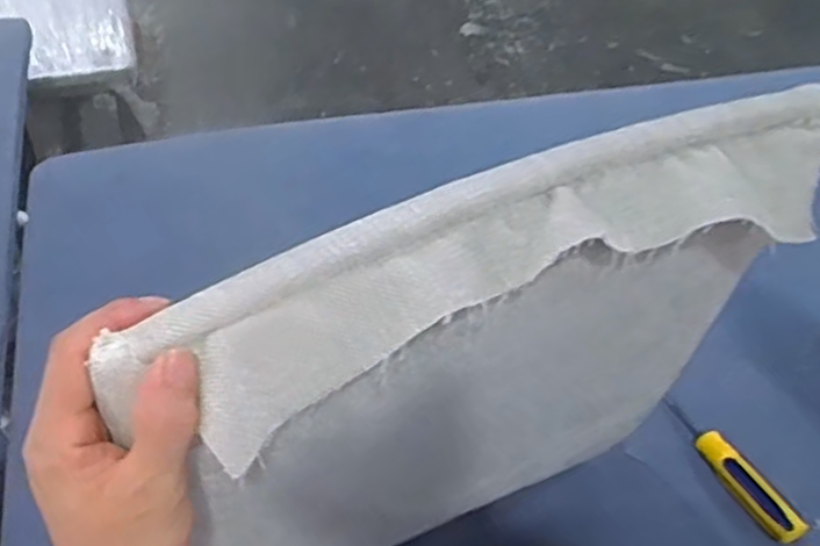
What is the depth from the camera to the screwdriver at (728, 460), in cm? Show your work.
Edges: (664, 400), (798, 540)
Real size parallel to the image plane ≈ 17.8 cm
Apparent size = √((798 - 664)² + (540 - 400)²) = 194 px
Focal length ≈ 780 px
Depth = focal length · real size / apparent size = 780 · 17.8 / 194 = 71.6 cm
